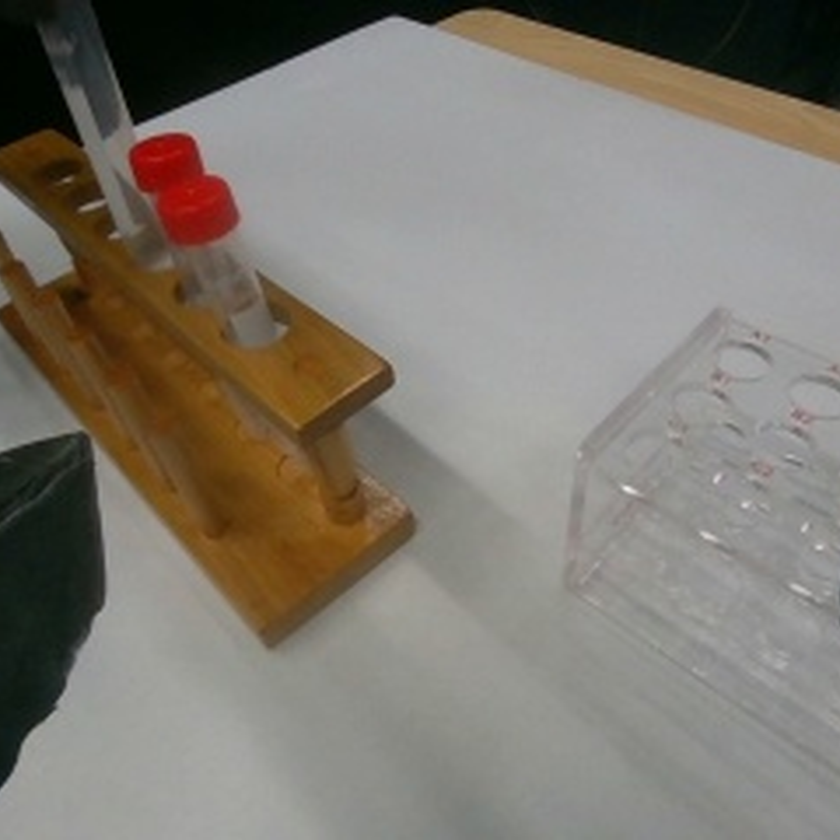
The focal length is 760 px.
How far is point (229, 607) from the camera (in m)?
0.269
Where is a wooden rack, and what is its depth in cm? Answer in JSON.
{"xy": [211, 414], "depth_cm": 31.3}
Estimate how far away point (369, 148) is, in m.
0.484
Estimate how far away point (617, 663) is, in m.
0.241
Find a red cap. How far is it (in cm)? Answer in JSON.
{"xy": [197, 211], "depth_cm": 20.2}
